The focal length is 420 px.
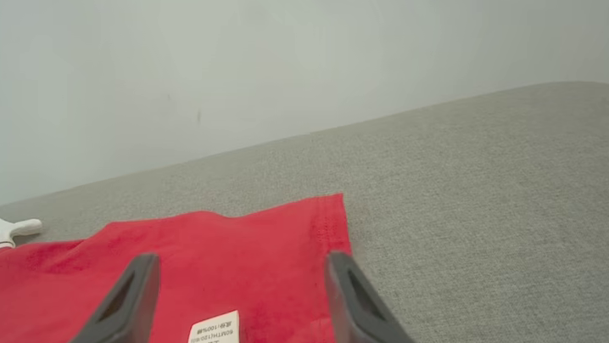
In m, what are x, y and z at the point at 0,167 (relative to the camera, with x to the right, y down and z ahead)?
(-0.460, -0.009, 0.583)

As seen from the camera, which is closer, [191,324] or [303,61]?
[191,324]

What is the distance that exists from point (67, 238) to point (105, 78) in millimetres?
294

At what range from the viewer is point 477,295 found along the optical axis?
0.208 m

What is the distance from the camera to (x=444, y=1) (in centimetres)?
53.8

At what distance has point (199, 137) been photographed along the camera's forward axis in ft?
1.937

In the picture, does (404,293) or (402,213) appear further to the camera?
(402,213)

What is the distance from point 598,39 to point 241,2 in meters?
0.442

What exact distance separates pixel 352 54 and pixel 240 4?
152mm

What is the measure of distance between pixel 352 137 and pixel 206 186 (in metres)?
0.144

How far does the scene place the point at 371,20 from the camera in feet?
1.778

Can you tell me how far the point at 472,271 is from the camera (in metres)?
0.222

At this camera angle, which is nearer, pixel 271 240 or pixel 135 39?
pixel 271 240

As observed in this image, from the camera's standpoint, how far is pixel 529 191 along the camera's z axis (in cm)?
27.5

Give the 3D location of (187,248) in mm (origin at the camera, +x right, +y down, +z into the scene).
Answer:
(-74, 48, 254)

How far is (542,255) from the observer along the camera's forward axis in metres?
0.225

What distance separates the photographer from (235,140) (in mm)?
597

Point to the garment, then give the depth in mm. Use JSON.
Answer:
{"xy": [256, 272], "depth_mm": 225}
